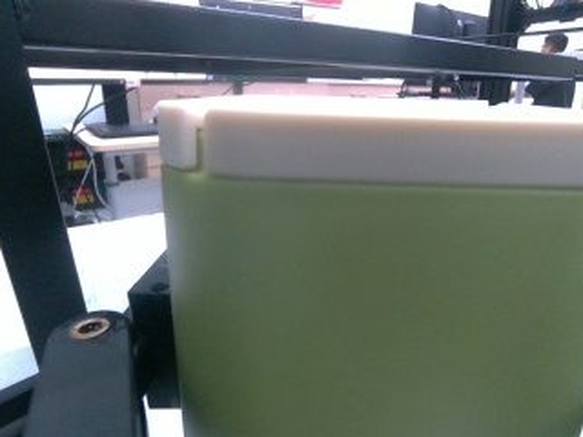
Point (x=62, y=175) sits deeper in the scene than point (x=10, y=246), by 2.33 m.
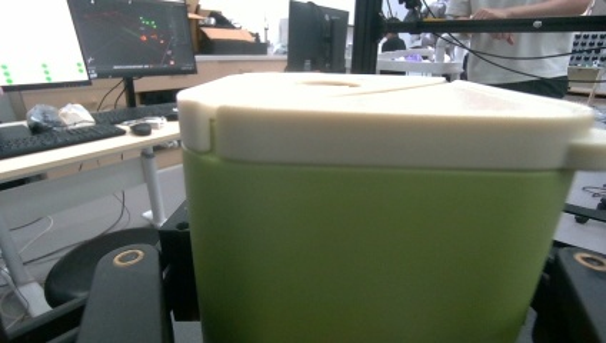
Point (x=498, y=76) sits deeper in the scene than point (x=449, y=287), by 1.13 m.
